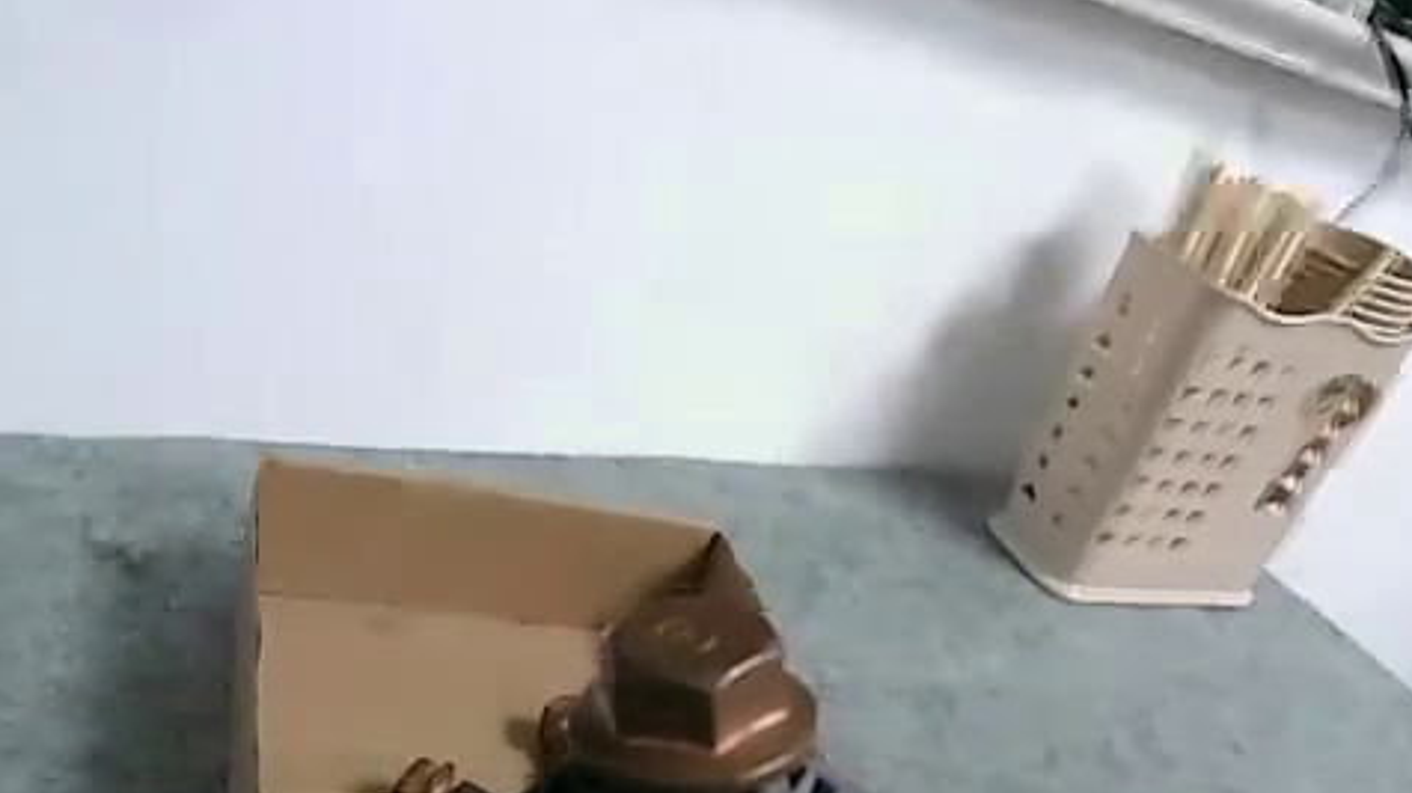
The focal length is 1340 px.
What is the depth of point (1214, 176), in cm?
58.8
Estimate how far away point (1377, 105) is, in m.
0.70
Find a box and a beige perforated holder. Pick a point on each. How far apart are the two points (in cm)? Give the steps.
Box: at (420, 610), depth ≈ 44.9 cm
Beige perforated holder: at (1205, 408), depth ≈ 58.5 cm
Offset in the image plane ≈ 32.2 cm
Depth offset = 58.5 - 44.9 = 13.6 cm
Distance = √(offset in the image plane² + depth offset²) = √(32.2² + 13.6²) = 35.0 cm
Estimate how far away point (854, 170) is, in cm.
56.9
